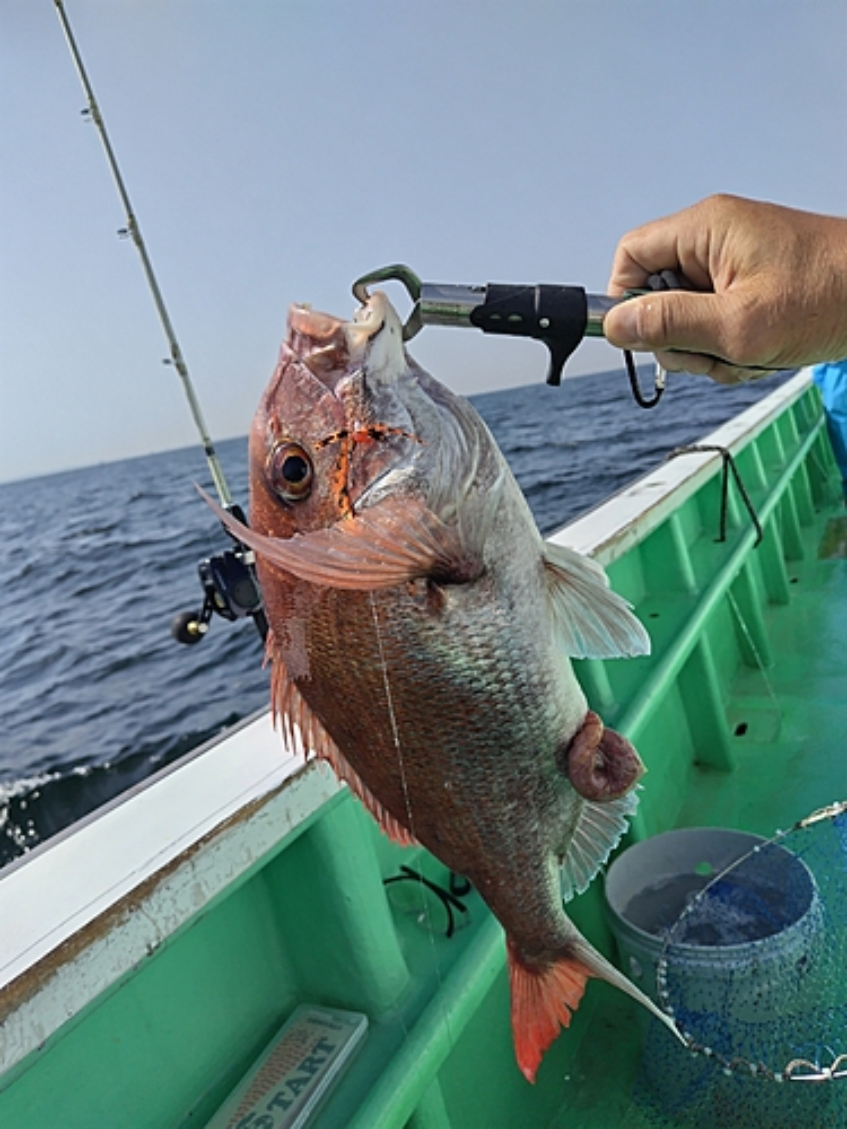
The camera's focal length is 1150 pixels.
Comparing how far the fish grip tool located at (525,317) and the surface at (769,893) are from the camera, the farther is the surface at (769,893).
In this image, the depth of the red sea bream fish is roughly 0.567 meters.
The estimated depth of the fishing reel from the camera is 1.018 meters.
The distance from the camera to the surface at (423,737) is 0.572 meters.
